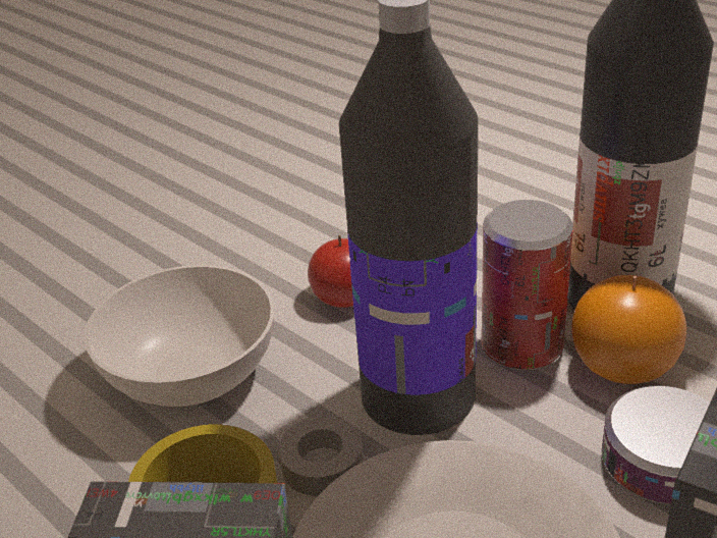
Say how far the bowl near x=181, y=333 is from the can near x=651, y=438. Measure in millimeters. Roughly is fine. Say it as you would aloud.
three hundred eighty-six millimetres
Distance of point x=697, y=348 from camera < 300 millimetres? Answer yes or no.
no
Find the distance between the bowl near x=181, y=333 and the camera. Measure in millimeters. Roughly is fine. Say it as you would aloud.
seven hundred eighty-seven millimetres
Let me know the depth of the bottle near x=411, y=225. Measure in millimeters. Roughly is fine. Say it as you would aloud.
five hundred eighty millimetres
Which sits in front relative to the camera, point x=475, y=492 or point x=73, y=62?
point x=475, y=492
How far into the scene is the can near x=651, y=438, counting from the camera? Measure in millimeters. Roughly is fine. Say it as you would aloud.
six hundred nineteen millimetres
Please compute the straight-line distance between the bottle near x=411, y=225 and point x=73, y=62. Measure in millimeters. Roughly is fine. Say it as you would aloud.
nine hundred millimetres
